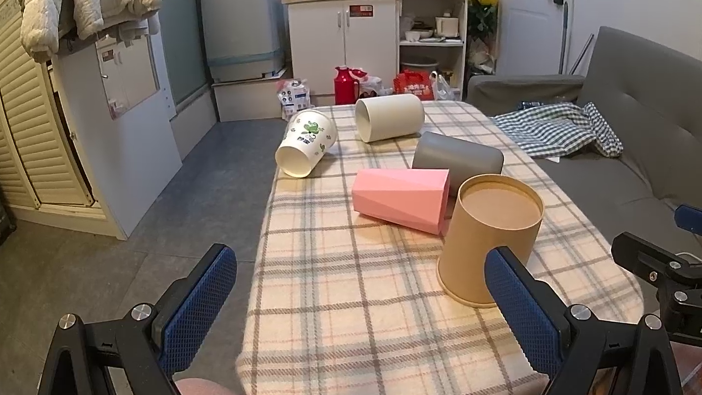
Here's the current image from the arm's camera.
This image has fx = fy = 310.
Prompt: If a robot cleared objects in order of distance from the camera, nearest first, would the grey cup at (458, 159) be cleared before the tan paper cup at (490, 238)?
Response: no

Prompt: Would panning the wrist camera slightly right bring the grey cup at (458, 159) nearer the image centre?
Response: yes

Prompt: If a depth map placed the cream cup at (389, 117) at the distance where the pink faceted cup at (401, 200) really is, would the mapped distance for the cream cup at (389, 117) be too high or too low?
Response: too low

Prompt: Would taping a card over the left half of the image leave the grey cup at (458, 159) mostly uncovered?
Response: yes

